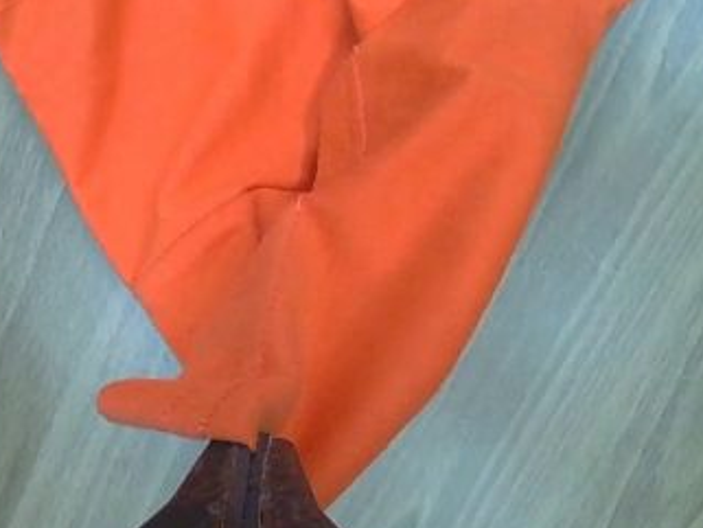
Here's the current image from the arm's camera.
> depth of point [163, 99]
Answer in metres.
0.254 m
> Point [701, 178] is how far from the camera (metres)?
0.266 m
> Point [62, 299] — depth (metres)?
0.272 m
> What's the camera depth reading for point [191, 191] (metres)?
0.255 m
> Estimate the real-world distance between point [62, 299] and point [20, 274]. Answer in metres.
0.015 m
